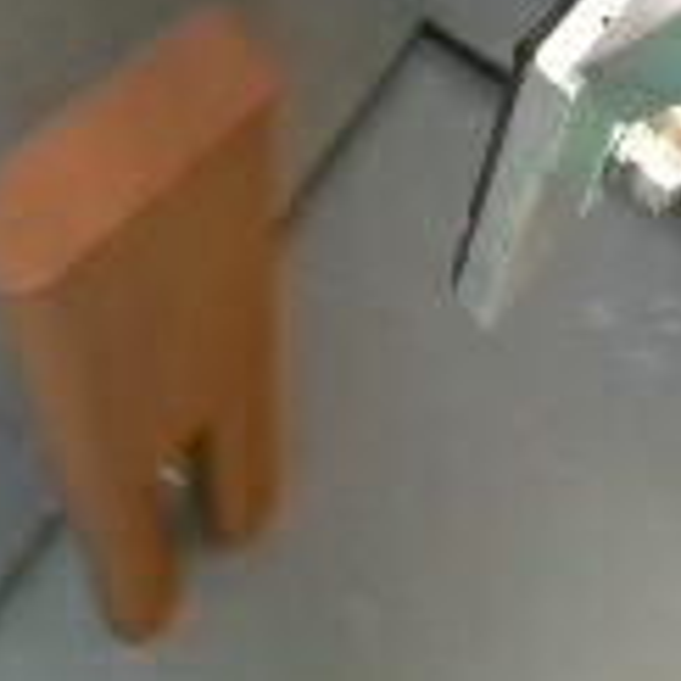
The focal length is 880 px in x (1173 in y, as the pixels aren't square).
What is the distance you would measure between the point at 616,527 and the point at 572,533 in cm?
1.4

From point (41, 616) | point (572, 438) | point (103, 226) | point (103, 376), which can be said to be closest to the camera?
point (103, 226)

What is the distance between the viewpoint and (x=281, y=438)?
30.5 cm

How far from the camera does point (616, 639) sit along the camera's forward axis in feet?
0.937

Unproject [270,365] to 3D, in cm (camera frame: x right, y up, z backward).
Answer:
(-1.9, -0.5, -23.5)

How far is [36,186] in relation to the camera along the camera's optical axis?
0.505 ft

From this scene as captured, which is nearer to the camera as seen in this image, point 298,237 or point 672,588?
point 672,588

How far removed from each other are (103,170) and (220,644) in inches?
5.96

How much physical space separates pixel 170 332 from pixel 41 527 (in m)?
0.116

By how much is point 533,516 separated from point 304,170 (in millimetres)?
125

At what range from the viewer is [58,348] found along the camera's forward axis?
0.161 m

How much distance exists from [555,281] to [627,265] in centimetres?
2.9

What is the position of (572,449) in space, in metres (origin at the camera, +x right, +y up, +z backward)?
(0.077, -0.027, -0.310)

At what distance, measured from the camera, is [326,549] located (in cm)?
29.0

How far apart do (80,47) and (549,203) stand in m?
0.196

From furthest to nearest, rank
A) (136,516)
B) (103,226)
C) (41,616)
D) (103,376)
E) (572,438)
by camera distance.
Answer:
(572,438), (41,616), (136,516), (103,376), (103,226)

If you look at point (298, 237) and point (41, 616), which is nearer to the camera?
point (41, 616)

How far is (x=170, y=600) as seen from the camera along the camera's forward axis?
0.273 m

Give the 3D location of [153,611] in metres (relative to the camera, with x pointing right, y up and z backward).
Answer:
(-0.056, -0.061, -0.264)

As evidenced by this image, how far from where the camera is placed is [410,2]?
1.219 ft

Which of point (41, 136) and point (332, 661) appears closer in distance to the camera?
point (41, 136)

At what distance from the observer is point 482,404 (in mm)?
315

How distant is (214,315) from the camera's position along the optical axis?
7.83 inches
